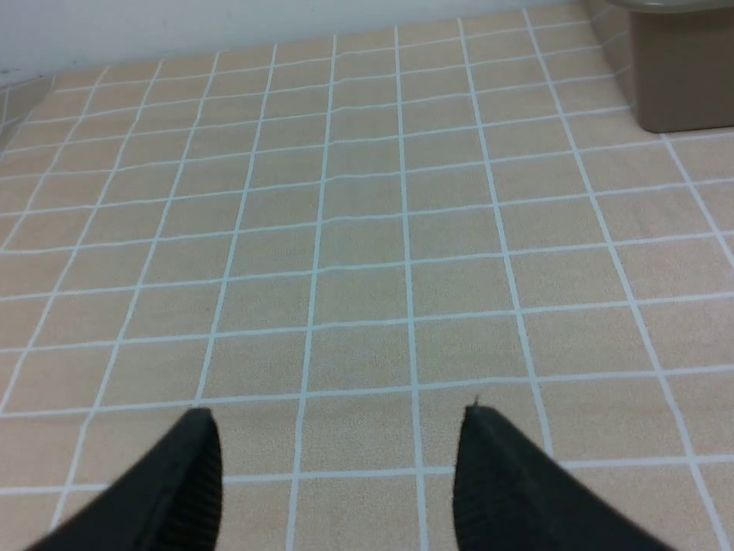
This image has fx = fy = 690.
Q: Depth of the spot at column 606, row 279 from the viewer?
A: Approx. 12.2 inches
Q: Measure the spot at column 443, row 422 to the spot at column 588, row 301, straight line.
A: Approx. 3.4 inches
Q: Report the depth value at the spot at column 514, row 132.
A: Approx. 16.1 inches
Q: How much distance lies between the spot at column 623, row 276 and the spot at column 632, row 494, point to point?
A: Approx. 4.2 inches
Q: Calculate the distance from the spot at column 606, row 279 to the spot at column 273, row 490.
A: Approx. 6.6 inches
